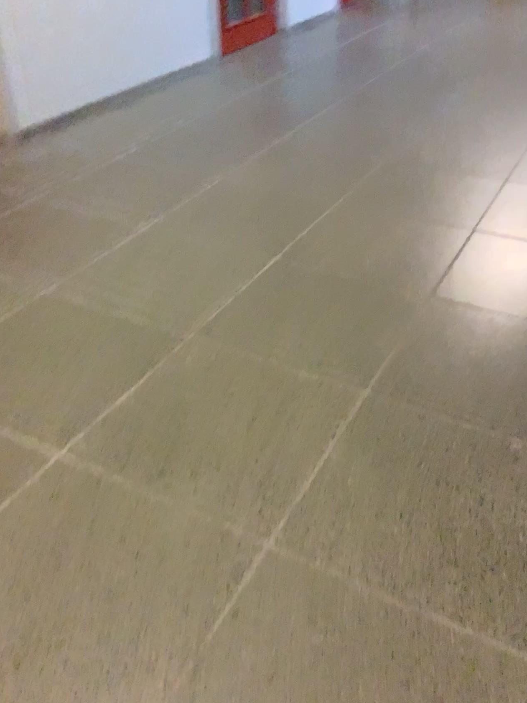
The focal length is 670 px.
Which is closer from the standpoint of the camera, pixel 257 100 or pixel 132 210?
pixel 132 210

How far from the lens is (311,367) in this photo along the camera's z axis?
2284 mm

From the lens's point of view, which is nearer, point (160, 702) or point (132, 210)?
point (160, 702)

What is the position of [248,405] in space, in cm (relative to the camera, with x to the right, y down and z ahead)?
(-5, 17, 213)

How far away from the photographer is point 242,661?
144cm

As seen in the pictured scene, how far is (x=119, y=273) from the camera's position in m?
2.82

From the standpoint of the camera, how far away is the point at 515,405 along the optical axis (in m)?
2.11

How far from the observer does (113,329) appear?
2482 mm

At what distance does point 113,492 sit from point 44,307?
1.05m

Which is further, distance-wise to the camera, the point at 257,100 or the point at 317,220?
the point at 257,100

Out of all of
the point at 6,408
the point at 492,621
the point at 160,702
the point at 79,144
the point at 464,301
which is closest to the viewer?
the point at 160,702

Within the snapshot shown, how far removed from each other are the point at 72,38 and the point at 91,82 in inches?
12.7

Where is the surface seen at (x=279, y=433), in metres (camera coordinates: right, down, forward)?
(0.05, 0.25, 2.02)

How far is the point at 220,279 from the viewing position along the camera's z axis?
277 centimetres

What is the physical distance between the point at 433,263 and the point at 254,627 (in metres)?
1.84

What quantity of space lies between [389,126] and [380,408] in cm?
290

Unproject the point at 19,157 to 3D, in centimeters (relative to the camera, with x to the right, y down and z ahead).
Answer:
(-144, -114, 394)

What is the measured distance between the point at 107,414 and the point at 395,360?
982 mm

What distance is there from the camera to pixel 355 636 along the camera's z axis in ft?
4.87

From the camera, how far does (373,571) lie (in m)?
1.62

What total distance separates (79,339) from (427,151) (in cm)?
257

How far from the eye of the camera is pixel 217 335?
8.01 feet

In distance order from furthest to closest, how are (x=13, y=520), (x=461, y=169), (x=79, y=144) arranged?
(x=79, y=144) > (x=461, y=169) > (x=13, y=520)
